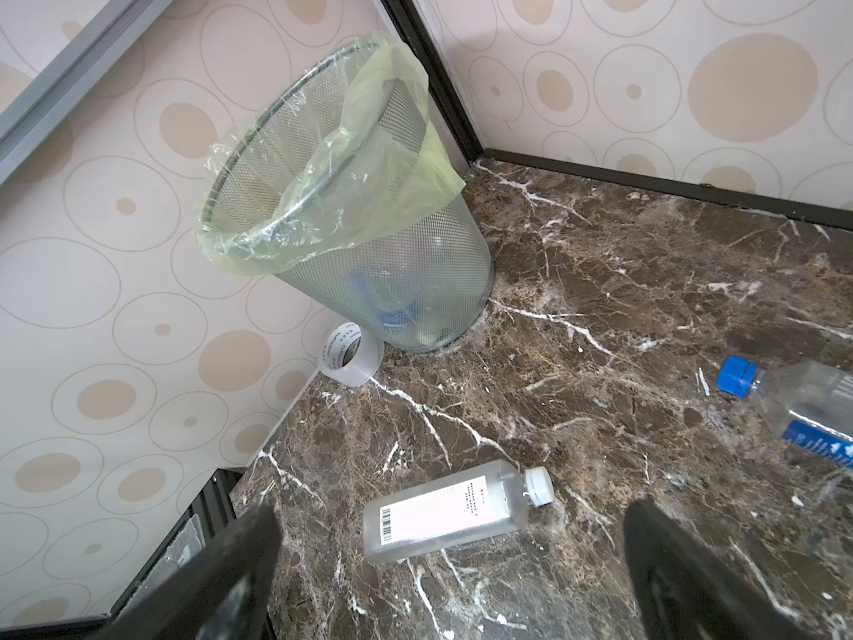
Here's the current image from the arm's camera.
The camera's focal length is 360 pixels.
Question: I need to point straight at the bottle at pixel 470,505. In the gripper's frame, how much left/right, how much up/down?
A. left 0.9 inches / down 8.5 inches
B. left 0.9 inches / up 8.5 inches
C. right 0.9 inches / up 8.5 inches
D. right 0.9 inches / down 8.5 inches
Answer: D

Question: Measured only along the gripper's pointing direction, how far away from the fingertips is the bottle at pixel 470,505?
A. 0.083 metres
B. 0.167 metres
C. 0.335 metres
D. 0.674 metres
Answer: B

